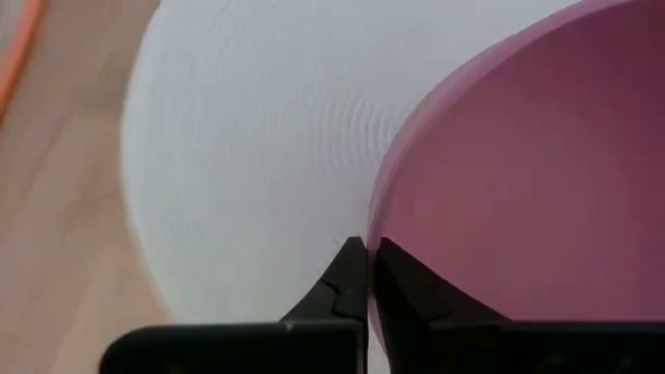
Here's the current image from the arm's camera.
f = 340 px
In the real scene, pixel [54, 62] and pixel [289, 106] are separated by 12 cm, point to point.
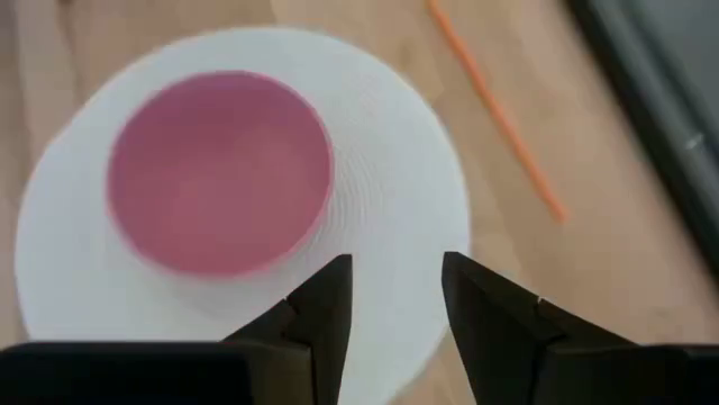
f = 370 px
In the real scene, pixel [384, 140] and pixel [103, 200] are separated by 25 cm, point to point.
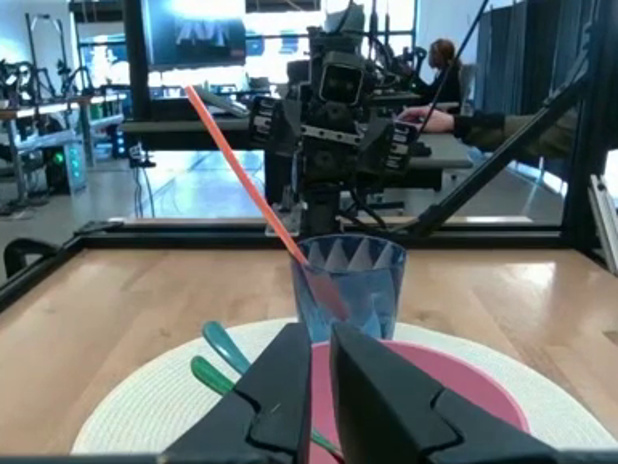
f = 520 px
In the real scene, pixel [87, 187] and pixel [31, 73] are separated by 118 cm, point to point.
